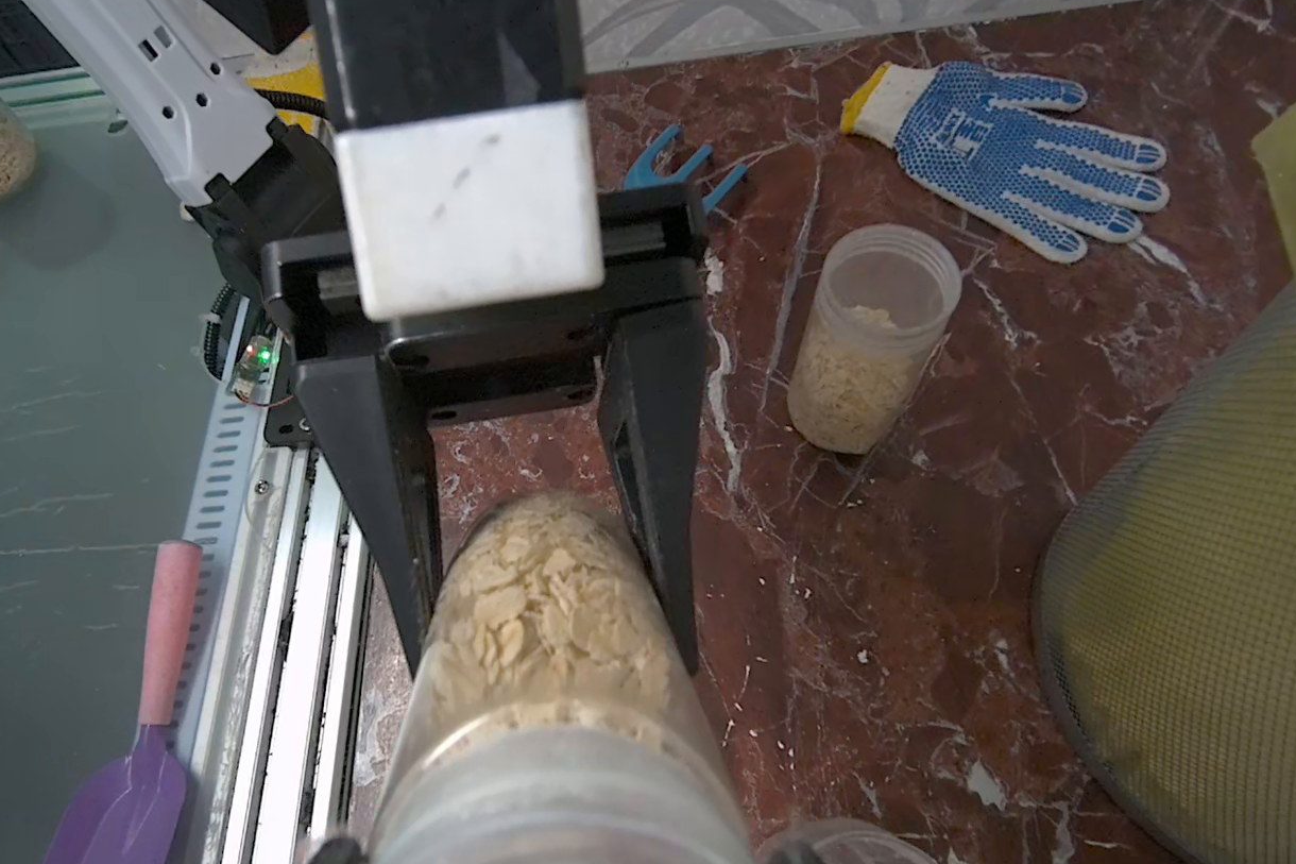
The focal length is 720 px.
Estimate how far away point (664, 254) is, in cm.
16.7
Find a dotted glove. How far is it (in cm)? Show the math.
Position in the image: (1041, 174)
Edges: (882, 66), (1136, 214)
Span in the image = √((1136 - 882)² + (214 - 66)²) = 294 px
Physical span ≈ 20.5 cm
Distance from the camera = focal length · physical span / span in the image = 720 · 20.5 / 294 = 50.2 cm
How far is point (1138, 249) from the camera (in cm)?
48.3
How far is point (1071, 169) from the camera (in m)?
0.511
